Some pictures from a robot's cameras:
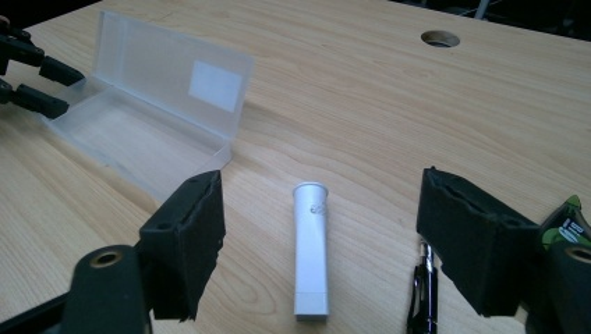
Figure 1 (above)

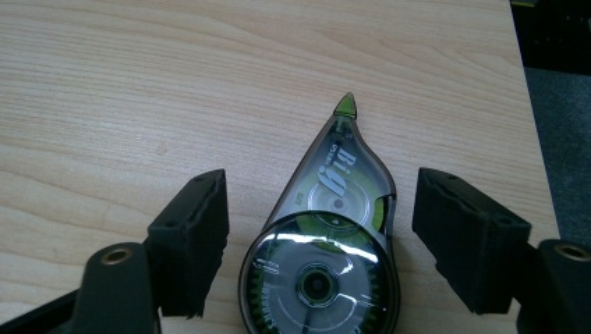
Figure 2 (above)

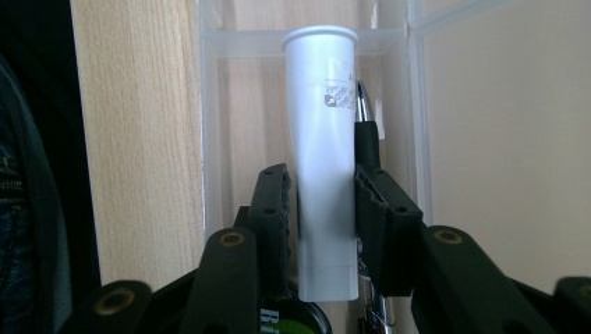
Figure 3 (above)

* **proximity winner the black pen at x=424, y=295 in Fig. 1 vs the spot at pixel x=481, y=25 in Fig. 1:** the black pen at x=424, y=295 in Fig. 1
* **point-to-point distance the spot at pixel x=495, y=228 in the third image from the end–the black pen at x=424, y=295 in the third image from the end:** 5 inches
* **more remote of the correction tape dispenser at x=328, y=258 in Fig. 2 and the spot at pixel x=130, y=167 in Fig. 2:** the spot at pixel x=130, y=167 in Fig. 2
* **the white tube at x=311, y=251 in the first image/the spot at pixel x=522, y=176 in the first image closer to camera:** the white tube at x=311, y=251 in the first image
